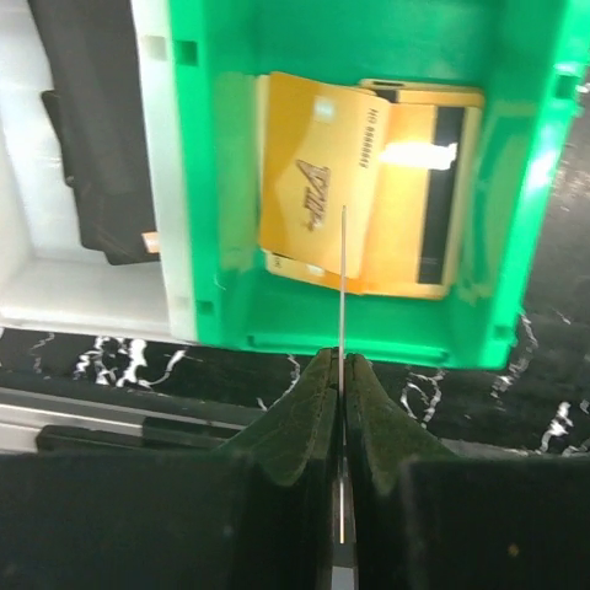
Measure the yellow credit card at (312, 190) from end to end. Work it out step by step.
Real span ~ 8.4 cm
Edges: (300, 262), (330, 85)
Span in pixels = sqrt((330 - 300)**2 + (262 - 85)**2) = 180 px
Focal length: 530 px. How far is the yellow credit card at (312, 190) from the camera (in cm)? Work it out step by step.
Depth = focal length * real span / span in pixels = 530 * 8.4 / 180 = 24.7 cm
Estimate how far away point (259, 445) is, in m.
0.08
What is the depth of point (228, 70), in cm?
17.8
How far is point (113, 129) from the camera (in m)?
0.23
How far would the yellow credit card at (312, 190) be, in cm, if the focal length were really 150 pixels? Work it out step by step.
Depth = focal length * real span / span in pixels = 150 * 8.4 / 180 = 7.0 cm
